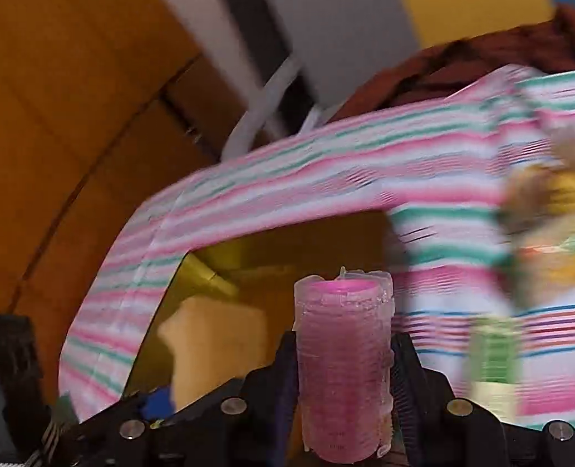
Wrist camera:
Check whether the distance from the camera to the small green packet is below 7 cm. Answer yes or no. Answer: no
Work out how far pixel <252, 449> is from pixel <495, 166>. Answer in a sentence. Answer: Taking depth into account, pixel <252, 449> and pixel <495, 166> are 32.5 cm apart.
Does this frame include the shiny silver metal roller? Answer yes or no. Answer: no
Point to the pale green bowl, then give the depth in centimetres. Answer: No pale green bowl in view, so I can't say.
